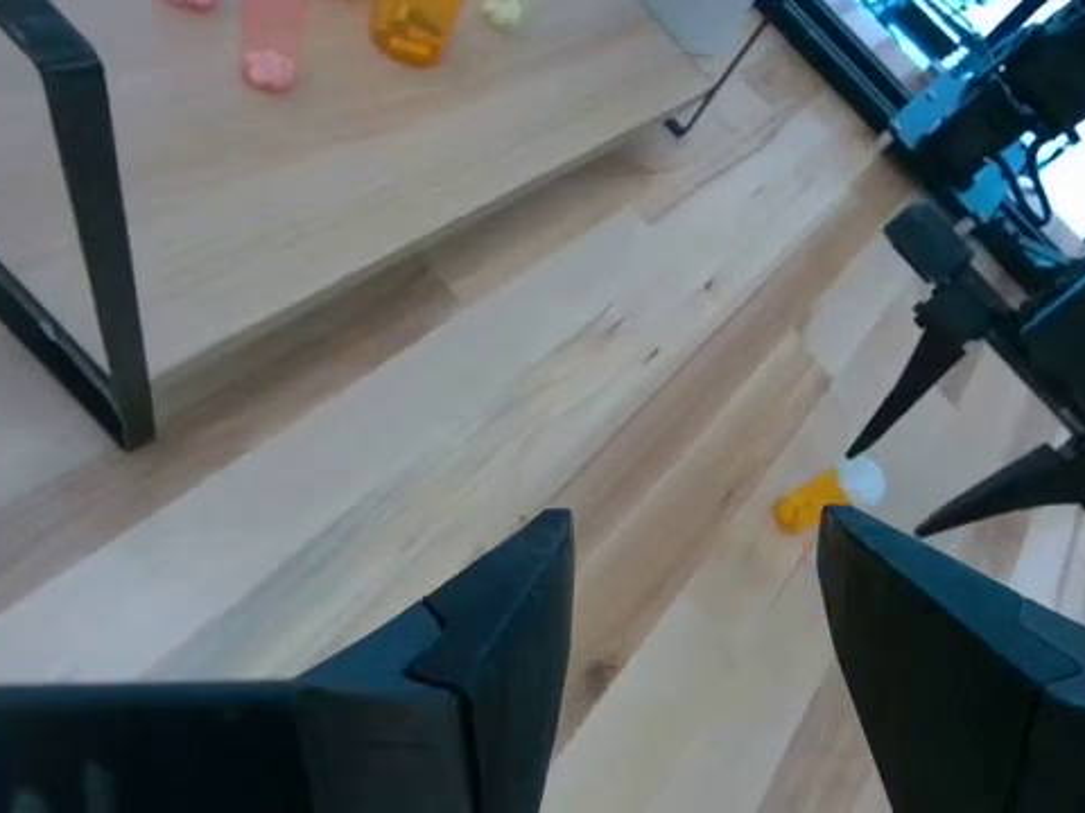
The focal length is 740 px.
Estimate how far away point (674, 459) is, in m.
0.392
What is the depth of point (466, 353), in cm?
35.9
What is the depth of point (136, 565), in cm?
25.5
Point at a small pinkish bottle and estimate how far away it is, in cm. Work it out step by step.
Location: (276, 35)
Edges: (242, 47), (301, 47)
Apparent size = 301 - 242 = 59 px
Real size ≈ 2.3 cm
Distance from the camera = focal length · real size / apparent size = 740 · 2.3 / 59 = 28.8 cm
